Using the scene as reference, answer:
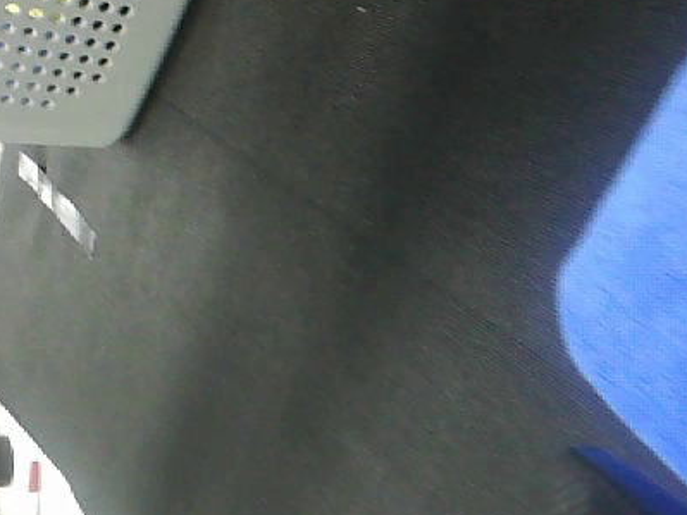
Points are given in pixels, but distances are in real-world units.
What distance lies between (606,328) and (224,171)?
206 millimetres

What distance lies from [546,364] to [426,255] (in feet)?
0.18

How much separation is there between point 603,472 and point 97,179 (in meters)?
0.40

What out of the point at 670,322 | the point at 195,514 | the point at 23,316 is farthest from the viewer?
the point at 23,316

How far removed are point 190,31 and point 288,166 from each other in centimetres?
10.1

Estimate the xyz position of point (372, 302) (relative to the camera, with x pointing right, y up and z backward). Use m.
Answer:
(0.010, -0.016, -0.300)

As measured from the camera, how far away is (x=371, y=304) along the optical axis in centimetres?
30.1

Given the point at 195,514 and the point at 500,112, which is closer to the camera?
the point at 500,112

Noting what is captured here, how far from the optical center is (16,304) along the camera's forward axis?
1.841 ft

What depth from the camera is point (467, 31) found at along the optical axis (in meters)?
0.27

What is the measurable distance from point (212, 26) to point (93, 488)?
0.864 ft

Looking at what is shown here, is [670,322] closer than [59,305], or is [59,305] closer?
[670,322]

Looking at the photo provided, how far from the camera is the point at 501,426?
25.8 cm

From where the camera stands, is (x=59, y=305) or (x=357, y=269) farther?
(x=59, y=305)

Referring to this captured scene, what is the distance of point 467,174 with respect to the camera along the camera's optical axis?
268 mm

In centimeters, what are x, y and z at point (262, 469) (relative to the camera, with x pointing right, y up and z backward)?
(-3.3, -8.8, -35.3)

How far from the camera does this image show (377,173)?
299 millimetres

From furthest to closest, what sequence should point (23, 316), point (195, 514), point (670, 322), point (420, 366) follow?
point (23, 316), point (195, 514), point (420, 366), point (670, 322)

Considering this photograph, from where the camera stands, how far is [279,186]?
0.34 metres

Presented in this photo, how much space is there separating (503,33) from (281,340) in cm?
14.7

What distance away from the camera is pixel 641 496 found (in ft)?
0.34

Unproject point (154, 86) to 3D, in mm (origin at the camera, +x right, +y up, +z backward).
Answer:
(-93, 84, -422)

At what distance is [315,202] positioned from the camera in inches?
12.75
